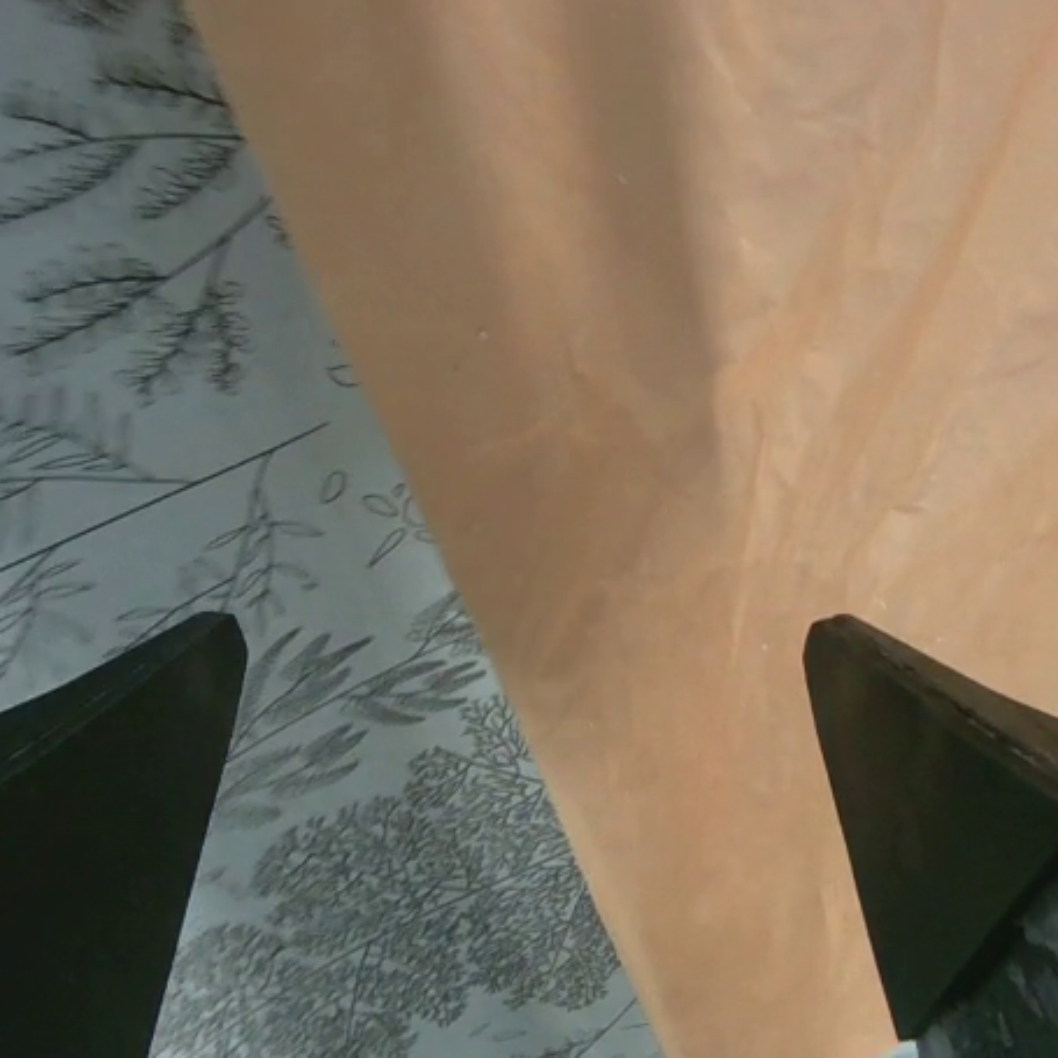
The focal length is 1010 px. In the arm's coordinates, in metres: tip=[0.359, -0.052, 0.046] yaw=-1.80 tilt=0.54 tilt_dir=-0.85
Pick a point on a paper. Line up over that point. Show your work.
Paper: pixel (863, 261)
Where the gripper would land: (450, 520)
Error right in the picture ≈ 0.084 m
Error up in the picture ≈ 0.041 m
Picture right, in the arm's axes = (cos(yaw), sin(yaw)) = (cos(-1.80), sin(-1.80)) = (-0.227, -0.974)
Picture up, in the arm's axes = (-sin(yaw), cos(yaw)) = (0.974, -0.227)
Move = error right × picture right + error up × picture up = 0.084 × (-0.227, -0.974) + 0.041 × (0.974, -0.227) = (0.021, -0.091) m
Target = tip + move = (0.359, -0.052) + (0.021, -0.091) = (0.380, -0.143) m
Distance to move = √(0.021² + (-0.091)²) = 0.093 m
Lined up before the move (within 0.02 m)? 0.093 ≥ 0.02, so no
